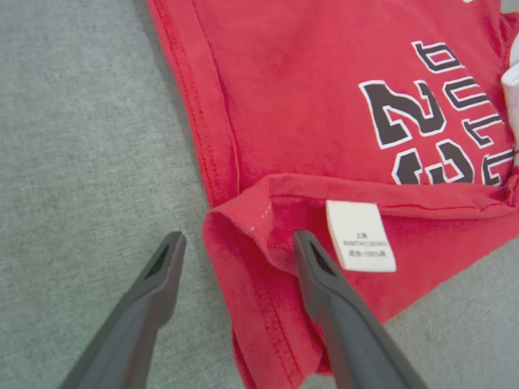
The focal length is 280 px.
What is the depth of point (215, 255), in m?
0.120
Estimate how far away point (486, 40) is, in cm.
25.3
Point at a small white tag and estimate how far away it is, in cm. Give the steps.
Pixel: (359, 238)
Edge pixels: (349, 201), (370, 271)
Size in the image = sqrt((370 - 349)^2 + (271 - 201)^2) = 73 px
Physical size ≈ 3.2 cm
Distance = focal length * physical size / size in the image = 280 * 3.2 / 73 = 12.3 cm
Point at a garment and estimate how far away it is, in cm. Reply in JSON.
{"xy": [341, 91], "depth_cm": 16.6}
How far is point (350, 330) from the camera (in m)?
0.067
